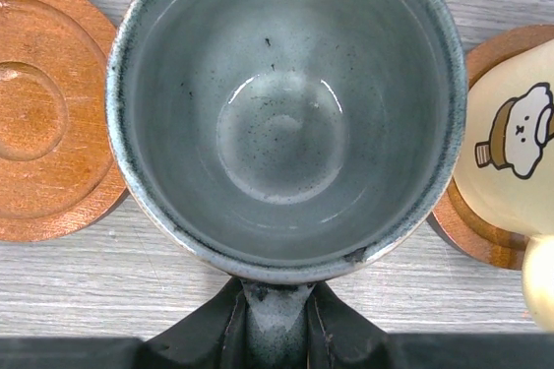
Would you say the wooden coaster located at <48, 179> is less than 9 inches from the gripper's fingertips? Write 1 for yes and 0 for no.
1
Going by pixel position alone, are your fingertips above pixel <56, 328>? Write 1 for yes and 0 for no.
1.
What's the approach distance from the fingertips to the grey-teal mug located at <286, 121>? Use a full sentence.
The fingertips would come level with the grey-teal mug located at <286, 121> after a forward move of 1.1 inches.
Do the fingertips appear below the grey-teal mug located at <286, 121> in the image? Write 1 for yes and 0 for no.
1.
